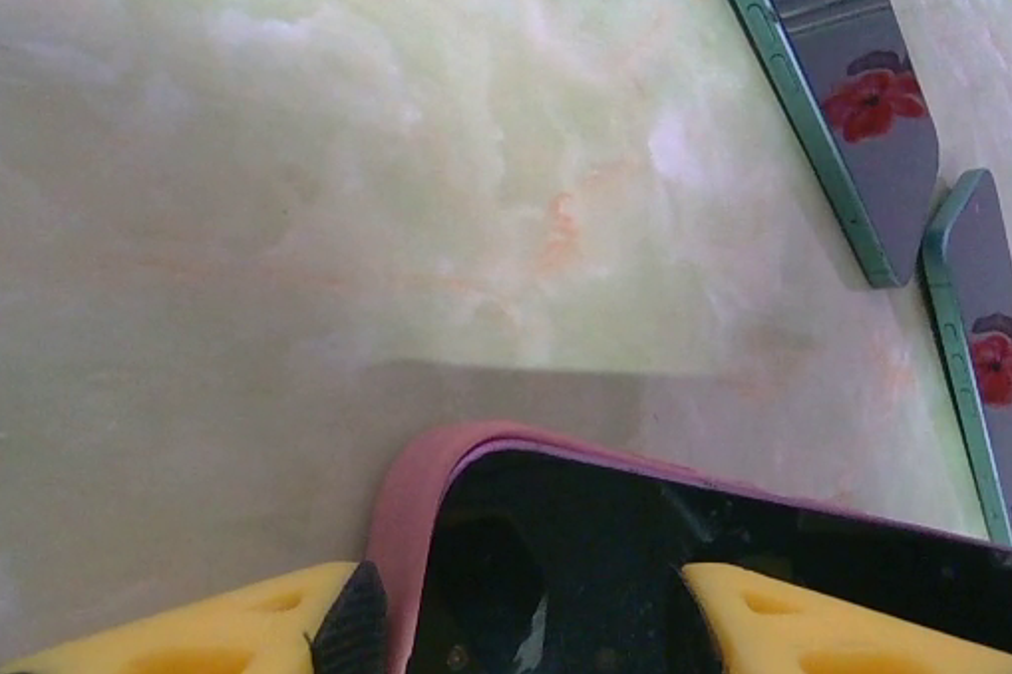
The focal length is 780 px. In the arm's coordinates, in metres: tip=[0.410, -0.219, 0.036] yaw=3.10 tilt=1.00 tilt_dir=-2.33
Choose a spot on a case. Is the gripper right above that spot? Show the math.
Case: at (406, 509)
Where the gripper would land: (479, 545)
Gap right in the image ≈ -0.009 m
Gap up in the image ≈ 0.005 m
Image right, in the arm's axes = (cos(yaw), sin(yaw)) = (cos(3.10), sin(3.10)) = (-0.999, 0.042)
Image up, in the arm's axes = (-sin(yaw), cos(yaw)) = (-0.042, -0.999)
Move = gap right × image right + gap up × image up = -0.009 × (-0.999, 0.042) + 0.005 × (-0.042, -0.999) = (0.009, -0.005) m
New position = tip + move = (0.410, -0.219) + (0.009, -0.005) = (0.419, -0.224) m
Length of the move = √(0.009² + (-0.005)²) = 0.010 m
Lined up (within 0.02 m)? 0.010 < 0.02, so yes
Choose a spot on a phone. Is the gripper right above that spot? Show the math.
Phone: at (635, 629)
Where the gripper would land: (479, 545)
Gap right in the image ≈ 0.029 m
Gap up in the image ≈ -0.015 m
Image right, in the arm's axes = (cos(yaw), sin(yaw)) = (cos(3.10), sin(3.10)) = (-0.999, 0.042)
Image up, in the arm's axes = (-sin(yaw), cos(yaw)) = (-0.042, -0.999)
Move = gap right × image right + gap up × image up = 0.029 × (-0.999, 0.042) + (-0.015) × (-0.042, -0.999) = (-0.028, 0.016) m
New position = tip + move = (0.410, -0.219) + (-0.028, 0.016) = (0.382, -0.203) m
Length of the move = √((-0.028)² + 0.016²) = 0.032 m
Lined up (within 0.02 m)? 0.032 ≥ 0.02, so no
